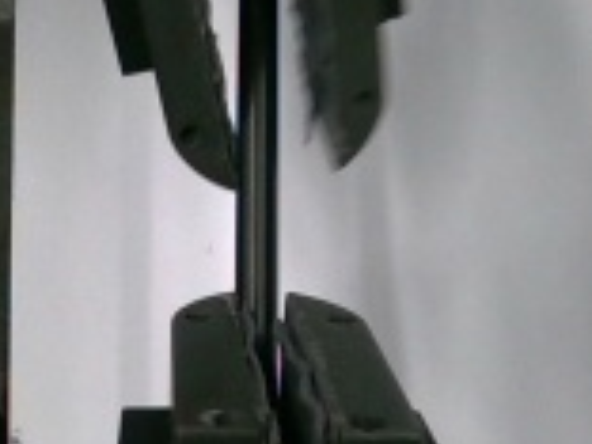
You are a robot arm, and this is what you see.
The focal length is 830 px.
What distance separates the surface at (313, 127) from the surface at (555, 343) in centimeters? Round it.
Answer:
7 cm
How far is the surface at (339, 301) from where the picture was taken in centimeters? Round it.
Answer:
18 cm
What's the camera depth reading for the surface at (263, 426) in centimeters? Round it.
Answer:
8 cm
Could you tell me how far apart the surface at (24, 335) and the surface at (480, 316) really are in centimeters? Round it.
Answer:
10 cm
